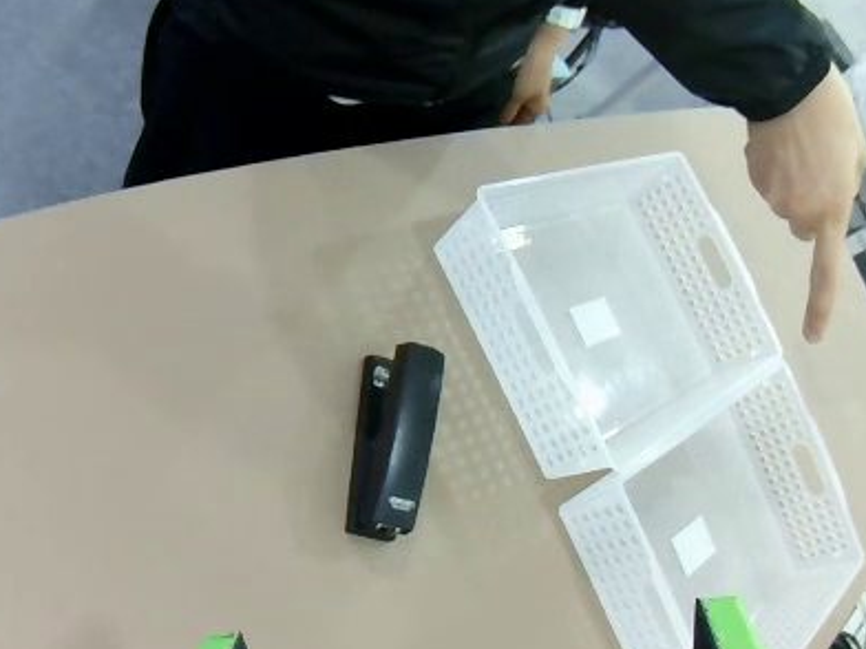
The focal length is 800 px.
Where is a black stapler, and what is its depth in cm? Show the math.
Position in the image: (396, 438)
Endpoints: (384, 538), (405, 343)
Size in the image = sqrt((405 - 384)**2 + (538 - 343)**2) = 196 px
Physical size ~ 11.6 cm
Depth = focal length * physical size / size in the image = 800 * 11.6 / 196 = 47.3 cm
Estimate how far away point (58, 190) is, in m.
1.379
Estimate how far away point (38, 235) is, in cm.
42.7
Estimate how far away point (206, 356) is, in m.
0.463
